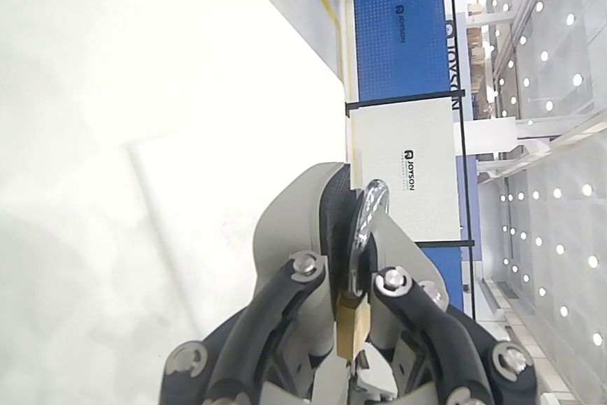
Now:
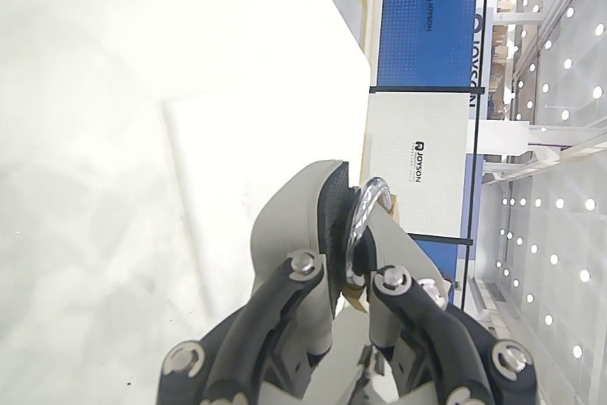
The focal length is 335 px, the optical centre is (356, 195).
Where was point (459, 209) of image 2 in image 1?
[456, 211]
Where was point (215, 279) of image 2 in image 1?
[203, 309]
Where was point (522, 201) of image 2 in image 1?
[520, 195]
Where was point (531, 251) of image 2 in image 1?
[537, 244]
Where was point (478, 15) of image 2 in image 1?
[449, 21]
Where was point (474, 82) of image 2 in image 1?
[454, 86]
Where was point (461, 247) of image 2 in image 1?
[464, 249]
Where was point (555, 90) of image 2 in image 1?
[536, 83]
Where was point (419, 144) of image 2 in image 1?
[408, 152]
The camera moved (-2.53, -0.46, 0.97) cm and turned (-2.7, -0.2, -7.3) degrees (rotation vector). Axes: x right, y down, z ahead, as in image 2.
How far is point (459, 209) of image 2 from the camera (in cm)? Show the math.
Same point in image 1: (456, 211)
Lens distortion: small
With the camera's turn undone = (456, 211) rotated by (2.7, 0.2, 7.3) degrees = (455, 208)
Shift in x = 455 - 459 = -4 px, too small to triangulate
Depth by eye ≈ 312.8 cm
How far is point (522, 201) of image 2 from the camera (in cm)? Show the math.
Same point in image 1: (520, 195)
Lens distortion: small
With the camera's turn undone = (520, 195) rotated by (2.7, 0.2, 7.3) degrees = (521, 200)
Shift in x = 521 - 522 = -1 px, too small to triangulate
Depth by eye ≈ 676.0 cm
